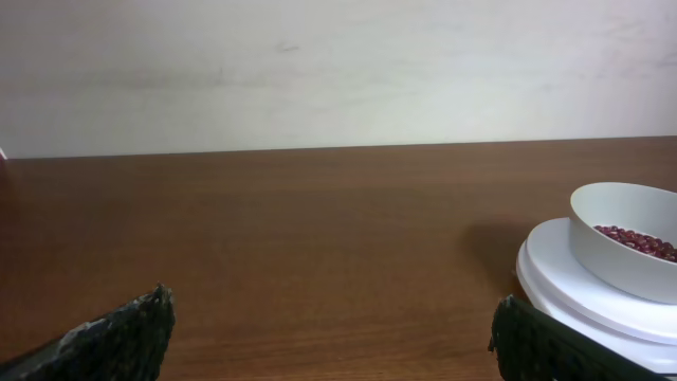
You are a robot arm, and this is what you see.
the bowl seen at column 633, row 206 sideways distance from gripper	27.8 cm right
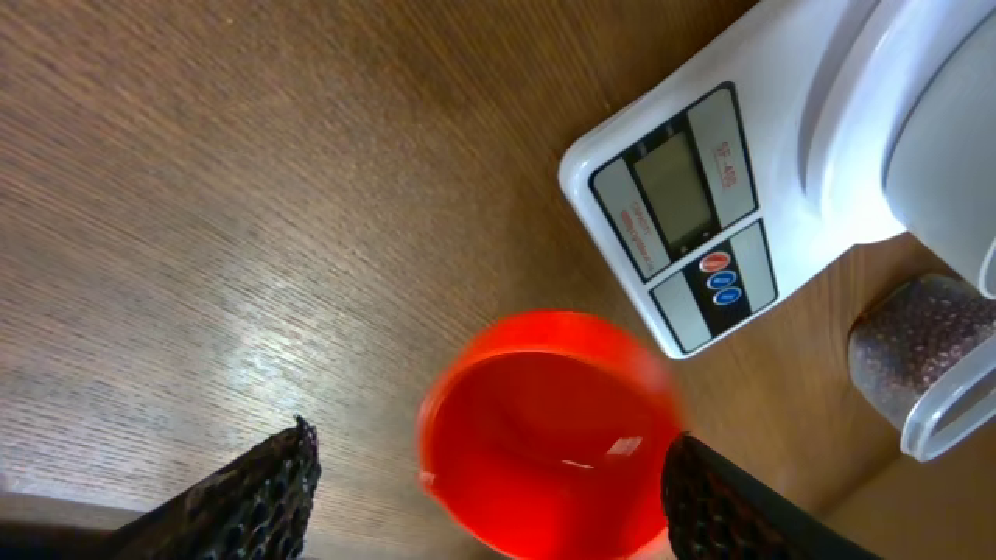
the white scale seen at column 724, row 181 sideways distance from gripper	8.6 cm right
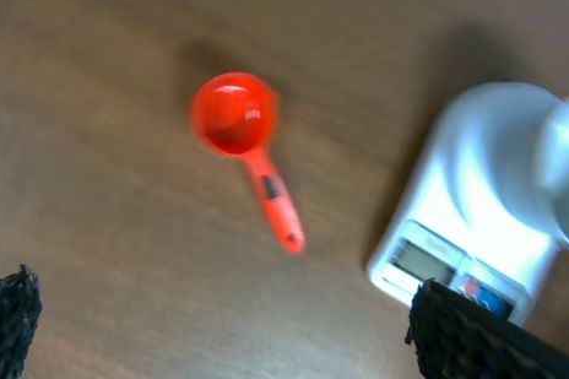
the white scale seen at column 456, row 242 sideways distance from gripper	19.1 cm right
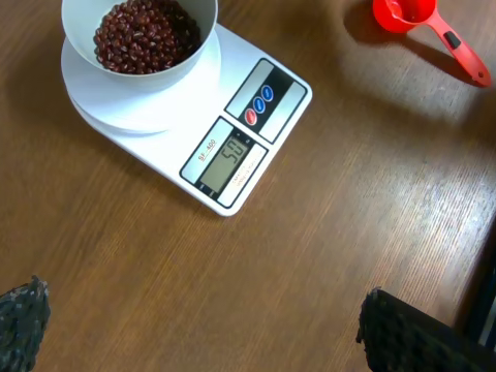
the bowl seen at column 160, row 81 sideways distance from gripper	3.9 cm left
